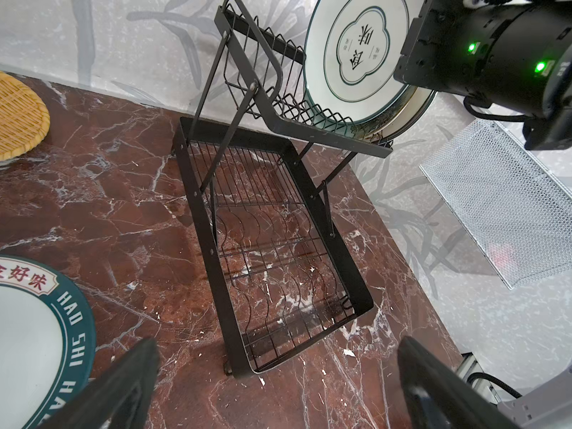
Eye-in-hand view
(1) What forward distance along the tool axis separates the fingertips from the dish rack at 287,285? Measure in cm.
Solution: around 28.8 cm
(2) To grab the white teal-rimmed plate at 16,331, do I steer left or right?
Solution: left
(3) My fingers vs the dish rack at 287,285: how far apart, left to right? Measure in cm.
Solution: right: 1.9 cm
(4) What's the along-axis gap between the gripper tips and the white teal-rimmed plate at 16,331? Measure in cm.
Solution: around 10.2 cm
